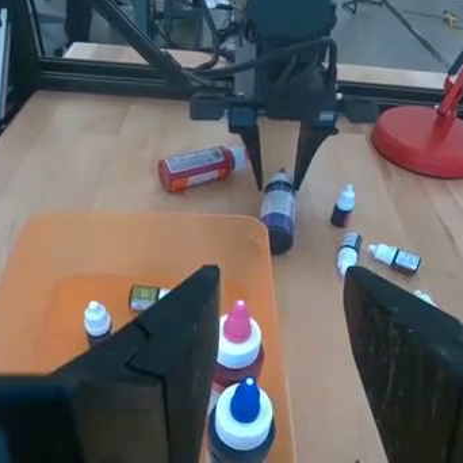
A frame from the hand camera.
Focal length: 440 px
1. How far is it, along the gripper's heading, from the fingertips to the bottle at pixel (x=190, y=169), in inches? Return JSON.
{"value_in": 14.2}
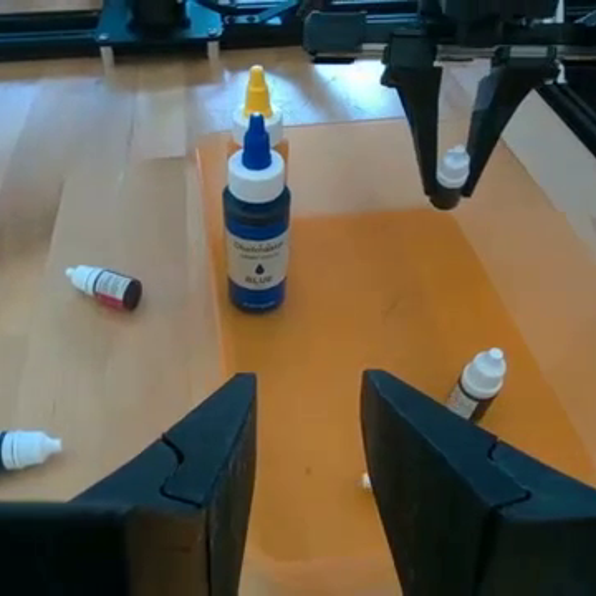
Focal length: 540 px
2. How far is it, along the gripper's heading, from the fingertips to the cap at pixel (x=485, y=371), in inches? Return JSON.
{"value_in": 4.7}
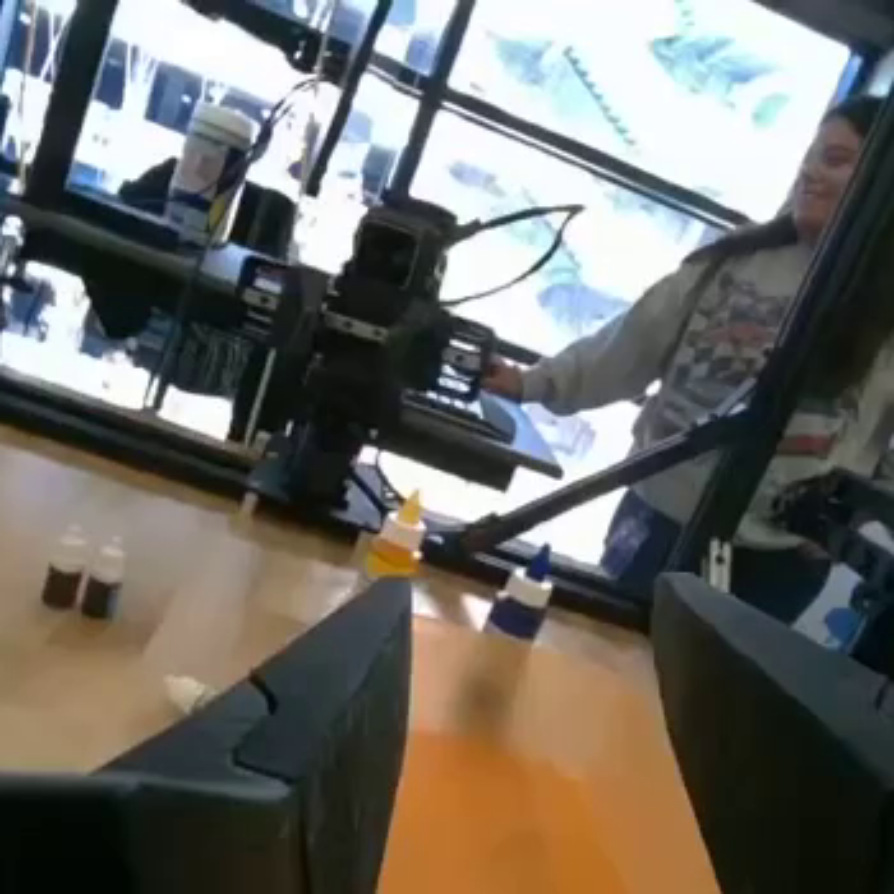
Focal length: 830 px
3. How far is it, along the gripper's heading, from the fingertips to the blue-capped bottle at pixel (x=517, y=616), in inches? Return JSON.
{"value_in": 14.6}
